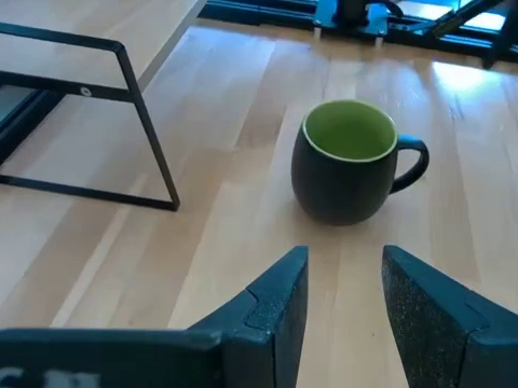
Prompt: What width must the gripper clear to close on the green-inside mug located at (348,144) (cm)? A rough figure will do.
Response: 11 cm or so.

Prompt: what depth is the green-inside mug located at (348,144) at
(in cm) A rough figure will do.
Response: The depth is 35 cm.

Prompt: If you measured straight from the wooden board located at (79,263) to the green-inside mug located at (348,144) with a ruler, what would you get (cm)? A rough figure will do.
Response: That's roughly 28 cm.

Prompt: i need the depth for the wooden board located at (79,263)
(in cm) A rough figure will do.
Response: Maybe 32 cm.

